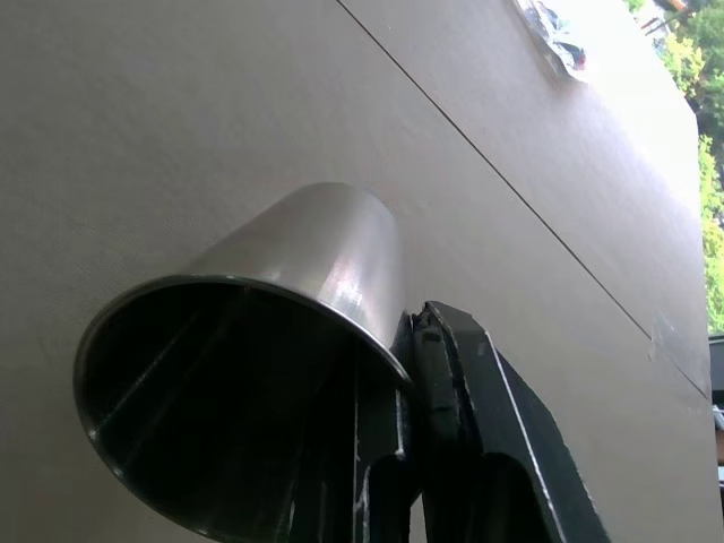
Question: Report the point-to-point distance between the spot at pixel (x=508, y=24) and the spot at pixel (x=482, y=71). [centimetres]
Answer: 7.4

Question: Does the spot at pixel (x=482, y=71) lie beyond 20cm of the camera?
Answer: yes

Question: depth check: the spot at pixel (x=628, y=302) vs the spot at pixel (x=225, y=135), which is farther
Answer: spot at pixel (x=628, y=302)

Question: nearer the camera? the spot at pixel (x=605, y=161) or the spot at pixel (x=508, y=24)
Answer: spot at pixel (x=508, y=24)

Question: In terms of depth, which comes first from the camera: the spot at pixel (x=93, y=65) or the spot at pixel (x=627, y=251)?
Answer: spot at pixel (x=93, y=65)

